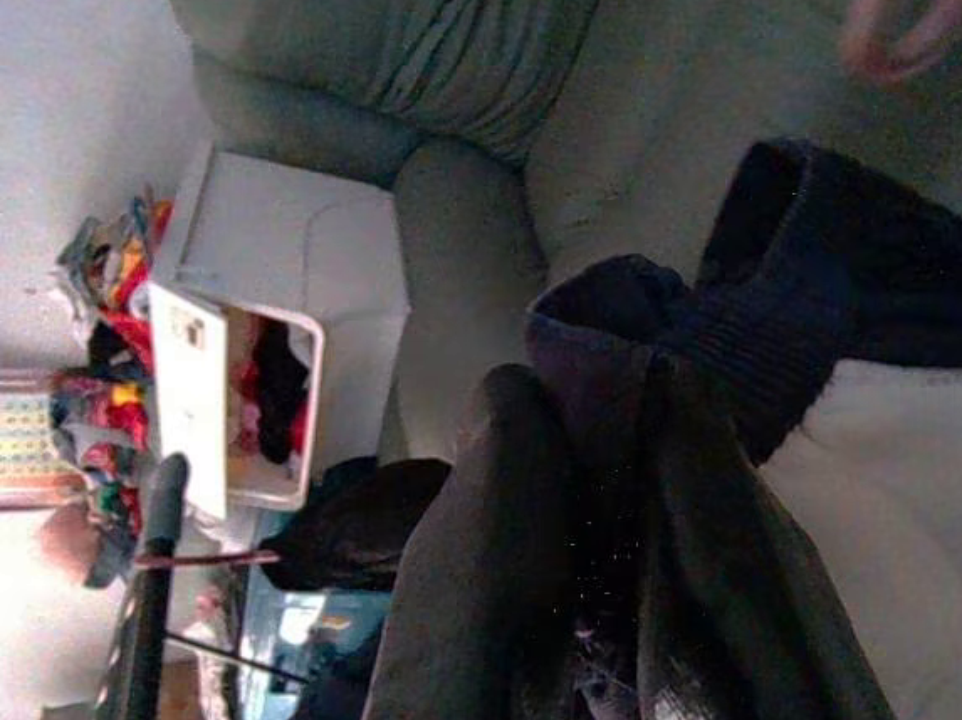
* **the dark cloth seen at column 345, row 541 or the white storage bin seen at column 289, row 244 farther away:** white storage bin
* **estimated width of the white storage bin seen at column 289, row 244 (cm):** 27.2
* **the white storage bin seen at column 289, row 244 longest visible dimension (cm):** 45.4
